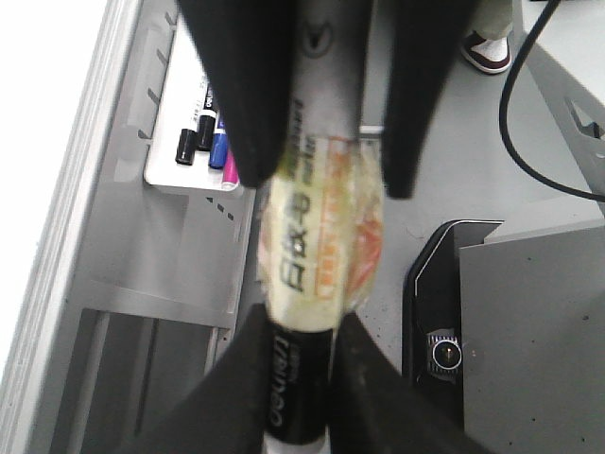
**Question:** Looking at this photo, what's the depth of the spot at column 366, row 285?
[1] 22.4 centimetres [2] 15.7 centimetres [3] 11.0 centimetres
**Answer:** [3] 11.0 centimetres

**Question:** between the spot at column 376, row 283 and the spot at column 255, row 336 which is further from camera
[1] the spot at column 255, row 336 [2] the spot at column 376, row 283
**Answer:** [2] the spot at column 376, row 283

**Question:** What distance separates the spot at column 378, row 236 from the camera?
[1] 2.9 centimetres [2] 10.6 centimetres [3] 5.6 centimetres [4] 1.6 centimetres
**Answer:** [2] 10.6 centimetres

